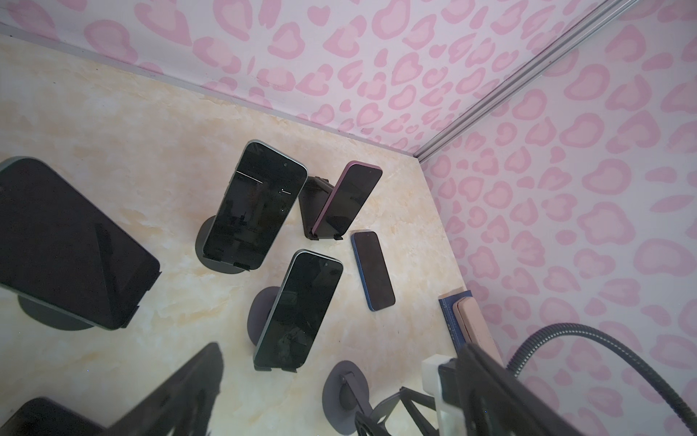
(1) Which way in the onboard image, up or down, gets the tool pointing at the empty stand at (346, 393)?
Solution: down
(2) How far must the end effector move forward until its tips are level with the empty stand at (346, 393)? [centimeters] Round it. Leave out the unit.
Solution: 15
(3) Looking at the image, does the empty stand at (346, 393) sit to the right of the end effector?
Solution: Yes
